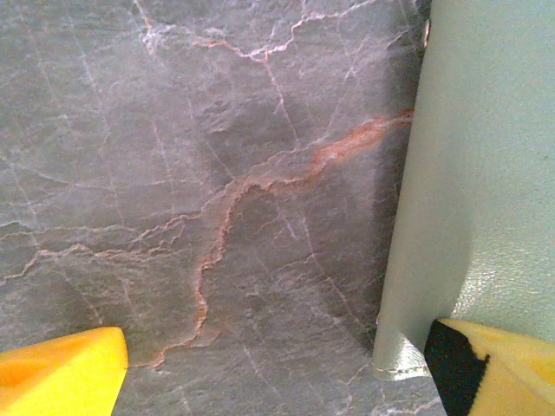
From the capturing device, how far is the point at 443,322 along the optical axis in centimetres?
8.6

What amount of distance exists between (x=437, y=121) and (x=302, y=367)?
0.077m

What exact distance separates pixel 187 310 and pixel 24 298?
0.143 feet

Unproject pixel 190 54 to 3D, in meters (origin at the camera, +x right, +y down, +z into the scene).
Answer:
(-0.020, -0.037, 0.081)

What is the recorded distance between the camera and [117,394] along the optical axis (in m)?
0.098

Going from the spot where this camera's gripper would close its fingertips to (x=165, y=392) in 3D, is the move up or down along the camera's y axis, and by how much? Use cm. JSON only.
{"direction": "down", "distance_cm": 1.9}

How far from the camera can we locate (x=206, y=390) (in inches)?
3.92

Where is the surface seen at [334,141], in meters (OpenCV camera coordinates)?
(0.016, -0.017, 0.087)

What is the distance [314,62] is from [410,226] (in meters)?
0.049

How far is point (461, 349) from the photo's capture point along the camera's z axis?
7.8cm

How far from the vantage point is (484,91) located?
8.3 centimetres

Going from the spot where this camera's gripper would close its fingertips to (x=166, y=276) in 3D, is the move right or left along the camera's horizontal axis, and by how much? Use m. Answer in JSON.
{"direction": "left", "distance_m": 0.030}

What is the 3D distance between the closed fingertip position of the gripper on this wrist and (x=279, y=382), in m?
0.018

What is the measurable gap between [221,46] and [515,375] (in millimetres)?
91

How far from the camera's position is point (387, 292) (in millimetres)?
95

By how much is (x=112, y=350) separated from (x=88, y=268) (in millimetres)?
22

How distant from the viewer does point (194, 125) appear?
8.5 cm

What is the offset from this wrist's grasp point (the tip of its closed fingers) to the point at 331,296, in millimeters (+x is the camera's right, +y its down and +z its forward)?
(15, -10, 2)

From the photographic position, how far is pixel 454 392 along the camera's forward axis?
0.267ft

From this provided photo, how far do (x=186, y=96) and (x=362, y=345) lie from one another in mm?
84

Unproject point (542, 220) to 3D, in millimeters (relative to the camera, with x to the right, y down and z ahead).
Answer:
(72, 3, 91)

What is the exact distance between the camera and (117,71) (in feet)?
0.266
